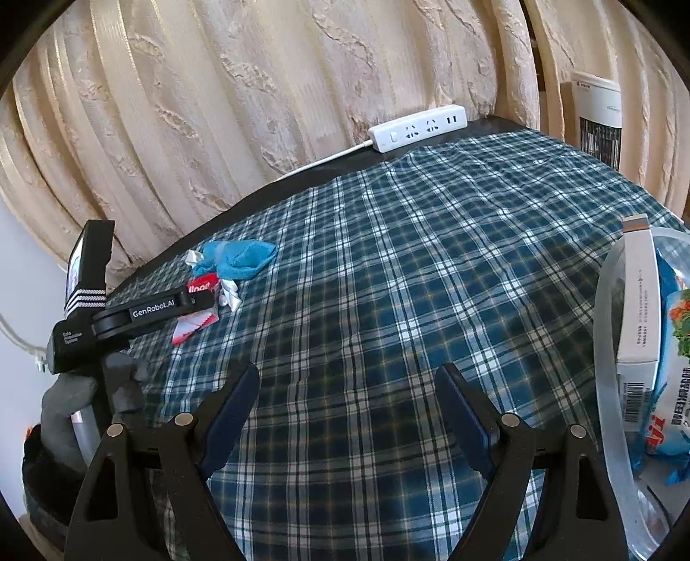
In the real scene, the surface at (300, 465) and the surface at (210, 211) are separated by 0.511 m, point to point.
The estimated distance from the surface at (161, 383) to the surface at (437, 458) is 0.258 m.
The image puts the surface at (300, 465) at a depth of 0.127 m.
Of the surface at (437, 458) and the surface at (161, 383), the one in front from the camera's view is the surface at (437, 458).
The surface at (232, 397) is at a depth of 0.083 m.
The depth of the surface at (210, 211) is 0.481 m.
